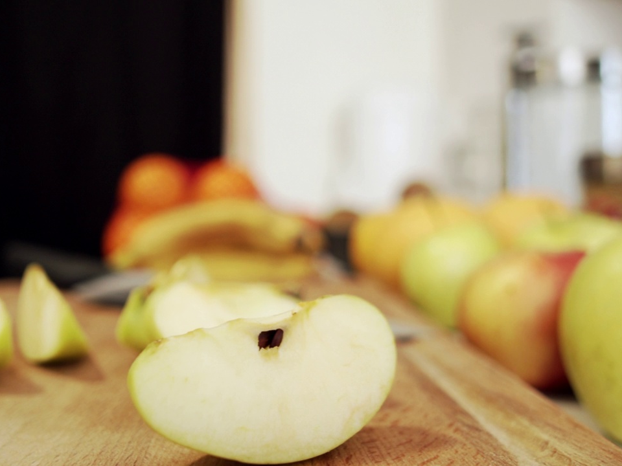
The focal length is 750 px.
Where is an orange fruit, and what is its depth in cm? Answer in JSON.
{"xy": [154, 182], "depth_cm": 67.3}
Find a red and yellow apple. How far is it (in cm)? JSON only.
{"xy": [519, 312], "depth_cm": 33.7}
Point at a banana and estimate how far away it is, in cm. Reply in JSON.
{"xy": [216, 232], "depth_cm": 61.6}
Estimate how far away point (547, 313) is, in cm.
33.2
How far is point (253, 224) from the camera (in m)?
0.611
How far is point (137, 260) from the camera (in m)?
0.593
